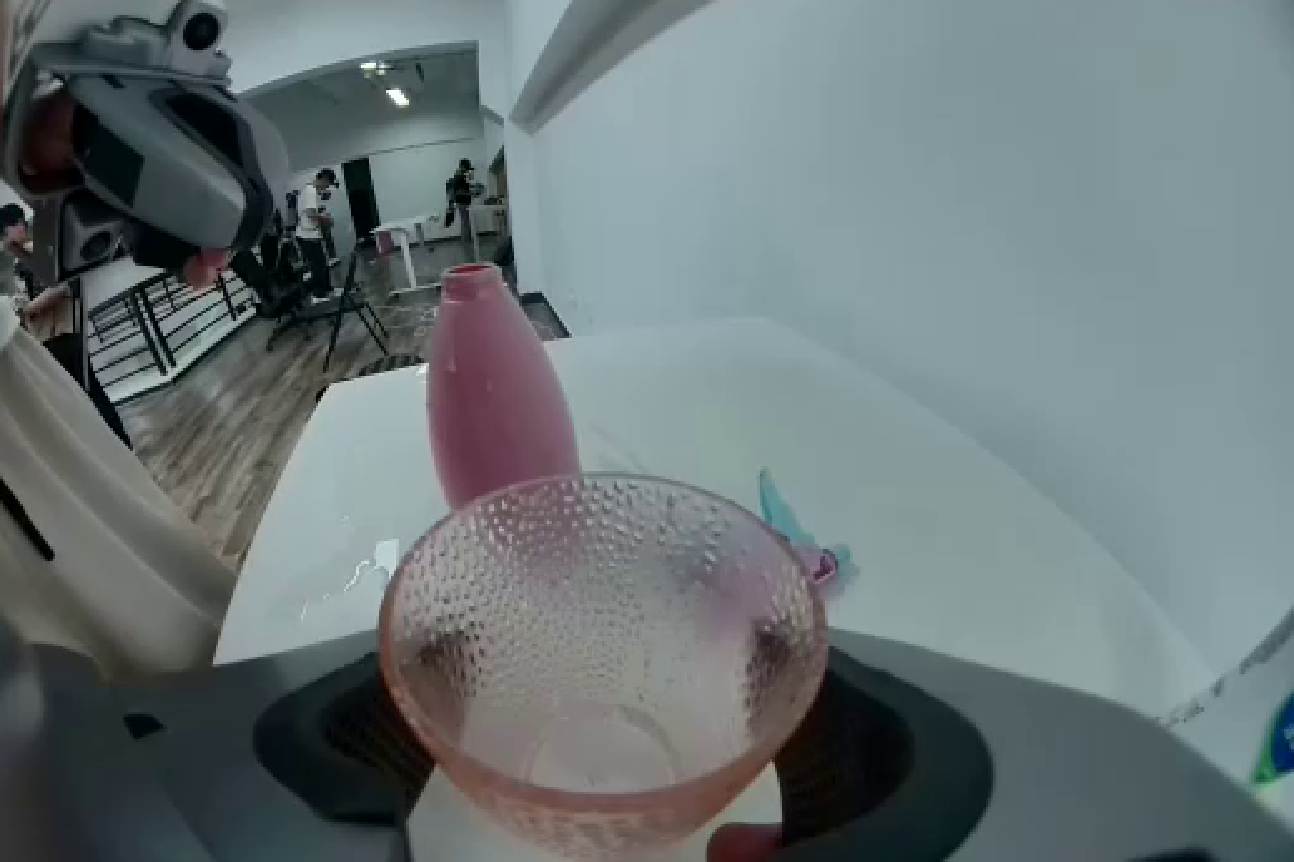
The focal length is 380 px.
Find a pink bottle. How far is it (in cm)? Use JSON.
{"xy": [495, 399], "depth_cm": 17.5}
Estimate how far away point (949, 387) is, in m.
0.335
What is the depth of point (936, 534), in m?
0.221
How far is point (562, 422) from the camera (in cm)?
20.3
